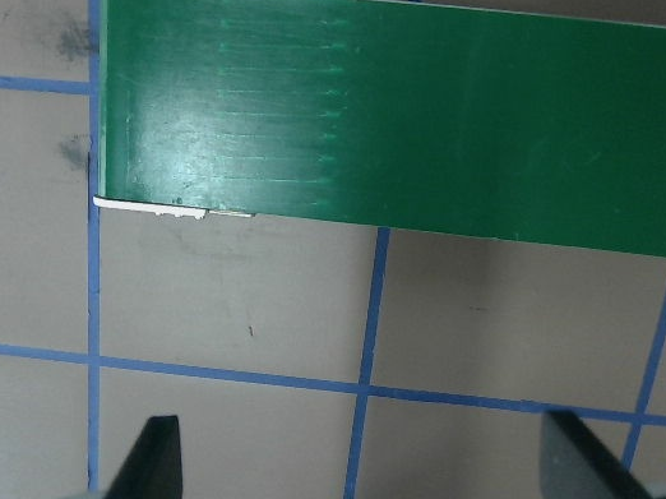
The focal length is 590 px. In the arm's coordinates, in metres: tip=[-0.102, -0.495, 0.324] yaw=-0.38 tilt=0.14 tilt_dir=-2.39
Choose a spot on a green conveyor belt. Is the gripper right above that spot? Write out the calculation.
Green conveyor belt: at (475, 123)
Where the gripper would land: (349, 214)
Offset right in the image ≈ 0.083 m
Offset up in the image ≈ 0.062 m
Image right, in the arm's axes = (cos(yaw), sin(yaw)) = (cos(-0.38), sin(-0.38)) = (0.929, -0.371)
Image up, in the arm's axes = (-sin(yaw), cos(yaw)) = (0.371, 0.929)
Move = offset right · image right + offset up · image up = 0.083 · (0.929, -0.371) + 0.062 · (0.371, 0.929) = (0.100, 0.027) m
Goal = tip + move = (-0.102, -0.495) + (0.100, 0.027) = (-0.002, -0.468) m
Distance to move = √(0.100² + 0.027²) = 0.104 m
Lined up (within 0.02 m)? 0.104 ≥ 0.02, so no
